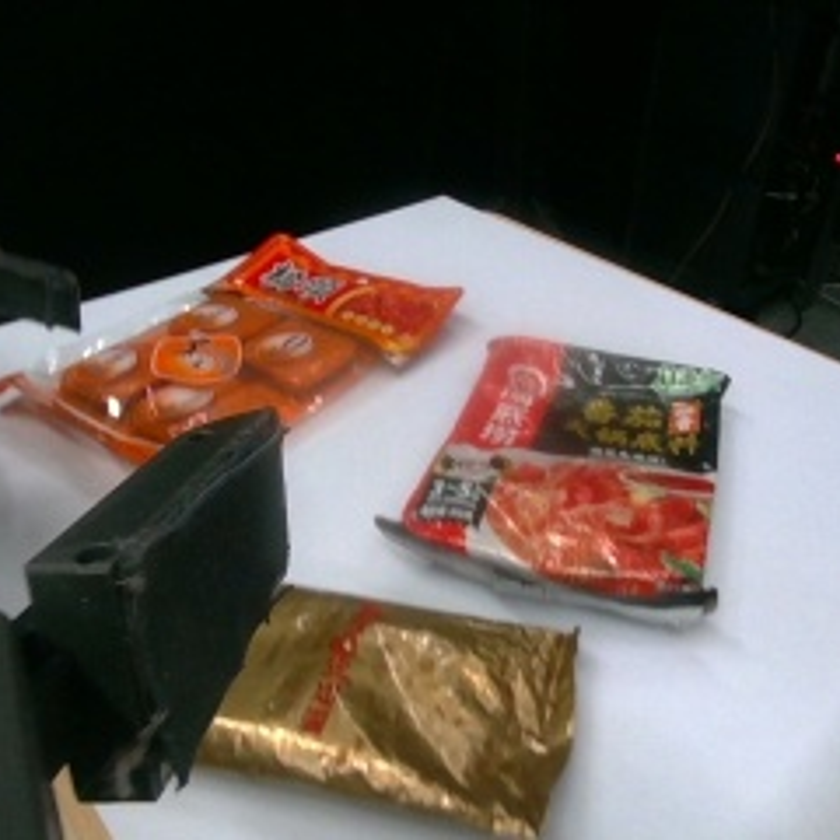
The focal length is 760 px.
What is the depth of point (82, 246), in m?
1.116
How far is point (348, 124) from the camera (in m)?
1.408
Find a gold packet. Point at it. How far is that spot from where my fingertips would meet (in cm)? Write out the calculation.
Where the fingertips would meet: at (566, 463), depth ≈ 11.2 cm
Gold packet: at (400, 705), depth ≈ 27.8 cm
Forward = object depth - fingertip depth = 27.8 - 11.2 = 16.6 cm
Right of the fingertips ≈ -4.7 cm
Down from the fingertips ≈ 9.8 cm
Distance = √(forward² + right² + down²) = √(16.6² + (-4.7)² + 9.8²) = 19.8 cm
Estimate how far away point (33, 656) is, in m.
0.062
